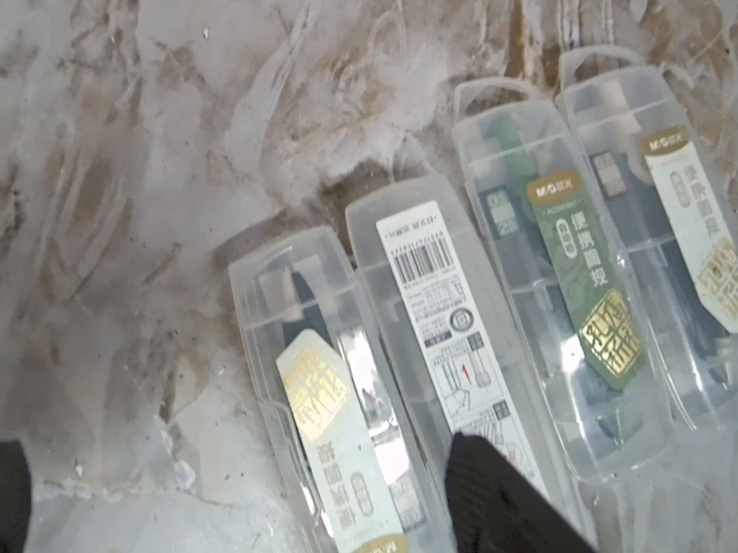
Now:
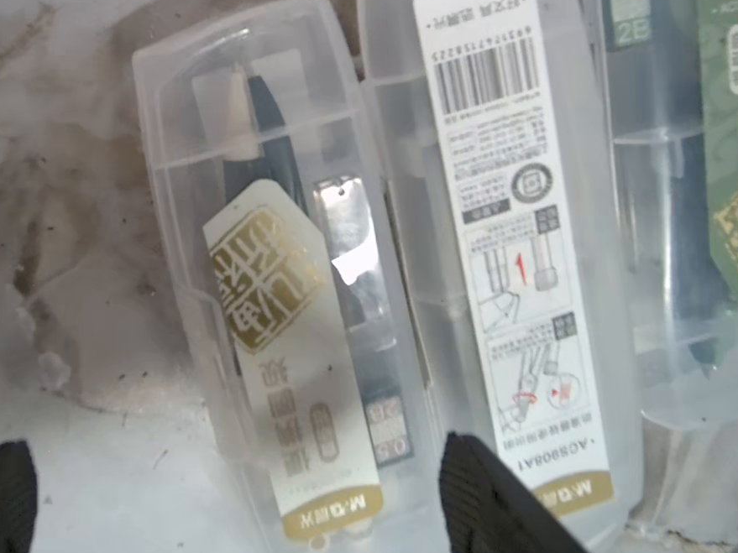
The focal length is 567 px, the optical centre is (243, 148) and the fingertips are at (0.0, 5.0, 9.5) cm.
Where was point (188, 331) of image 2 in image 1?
[270, 433]
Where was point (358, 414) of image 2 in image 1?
[382, 482]
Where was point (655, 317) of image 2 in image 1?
[567, 405]
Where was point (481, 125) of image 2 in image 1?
[425, 288]
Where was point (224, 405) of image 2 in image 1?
[297, 485]
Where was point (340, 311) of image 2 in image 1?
[361, 411]
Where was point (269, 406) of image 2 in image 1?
[325, 477]
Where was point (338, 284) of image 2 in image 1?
[358, 393]
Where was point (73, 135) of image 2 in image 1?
[192, 316]
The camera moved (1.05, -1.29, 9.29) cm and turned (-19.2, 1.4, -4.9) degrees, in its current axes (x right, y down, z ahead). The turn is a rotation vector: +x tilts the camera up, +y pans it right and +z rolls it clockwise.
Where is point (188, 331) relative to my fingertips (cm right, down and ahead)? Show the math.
Same point in image 1: (270, 433)
Lens distortion: small, but non-square pixels can throw off triangulation
Estimated depth ≈ 12.0 cm
Right of the camera ≈ -1.2 cm
Down from the camera ≈ 3.6 cm
Offset = (right, down, depth) − fingertips = (-1.2, 3.6, 12.0) − (0.0, 5.0, 9.5) = (-1.2, -1.4, 2.5) cm
Would the fingertips close on that exact spot? no
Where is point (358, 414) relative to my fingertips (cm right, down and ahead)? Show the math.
Same point in image 1: (382, 482)
Lens distortion: small, but non-square pixels can throw off triangulation
Estimated depth ≈ 11.8 cm
Right of the camera ≈ 2.4 cm
Down from the camera ≈ 5.2 cm
Offset = (right, down, depth) − fingertips = (2.4, 5.2, 11.8) − (0.0, 5.0, 9.5) = (2.4, 0.2, 2.3) cm
Would the fingertips close on that exact spot? no
